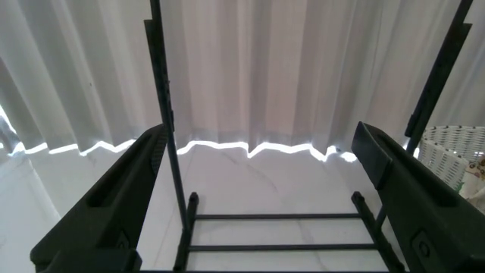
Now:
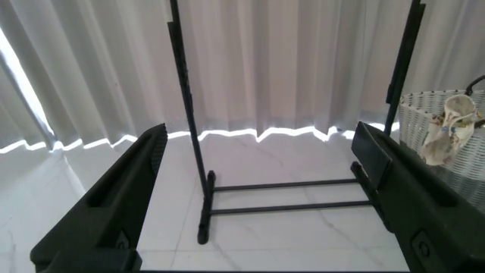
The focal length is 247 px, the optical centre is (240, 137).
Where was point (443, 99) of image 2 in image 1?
[471, 136]
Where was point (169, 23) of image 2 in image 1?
[146, 22]
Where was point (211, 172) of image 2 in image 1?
[193, 194]
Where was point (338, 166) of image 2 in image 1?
[337, 195]
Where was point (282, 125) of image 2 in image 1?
[277, 141]
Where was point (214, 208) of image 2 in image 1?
[193, 242]
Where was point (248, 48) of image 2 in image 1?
[245, 54]
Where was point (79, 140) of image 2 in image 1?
[44, 144]
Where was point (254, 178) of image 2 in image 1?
[242, 204]
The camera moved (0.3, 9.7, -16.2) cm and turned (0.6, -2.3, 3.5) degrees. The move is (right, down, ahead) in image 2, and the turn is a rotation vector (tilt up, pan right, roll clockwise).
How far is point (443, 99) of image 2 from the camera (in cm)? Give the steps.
Match in image 1: (471, 136)
Lens distortion: small
With the camera's turn undone = (471, 136) rotated by (-0.6, 2.3, -3.5) degrees = (490, 124)
Disparity in x = 490 − 443 = 47 px
Pixels from centre = 490 − 240 = 250 px
Depth = (focal length × move right − pixels from centre × move ahead) ÷ disparity = (247 × 0.3 − 250 × (-16.2)) ÷ 47 = (74.1 − (-4050)) ÷ 47 = 4124.1 ÷ 47 = 87.7 cm
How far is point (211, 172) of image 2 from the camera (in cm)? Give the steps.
Match in image 1: (193, 194)
Lens distortion: small
With the camera's turn undone = (193, 194) rotated by (-0.6, 2.3, -3.5) degrees = (207, 199)
Disparity in y = 199 − 172 = 27 px
Pixels from centre = 199 − 137 = 62 px
Depth = (focal length × move down − pixels from centre × move ahead) ÷ disparity = (247 × 9.7 − 62 × (-16.2)) ÷ 27 = (2395.9 − (-1004.4)) ÷ 27 = 3400.3 ÷ 27 = 125.9 cm
